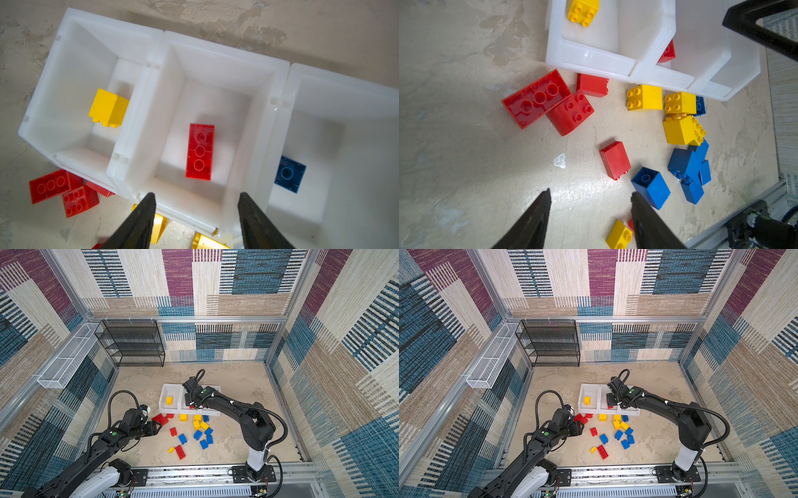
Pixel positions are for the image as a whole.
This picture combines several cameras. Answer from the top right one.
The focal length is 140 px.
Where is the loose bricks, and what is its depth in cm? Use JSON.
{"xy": [615, 159], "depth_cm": 18.6}
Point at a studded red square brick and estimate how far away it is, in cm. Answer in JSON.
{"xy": [570, 112], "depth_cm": 16.1}
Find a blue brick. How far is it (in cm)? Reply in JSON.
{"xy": [650, 186], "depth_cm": 19.0}
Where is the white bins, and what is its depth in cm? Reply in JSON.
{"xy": [593, 58], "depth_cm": 15.2}
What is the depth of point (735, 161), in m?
0.34
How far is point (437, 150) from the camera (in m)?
0.13
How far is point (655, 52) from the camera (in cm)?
16.5
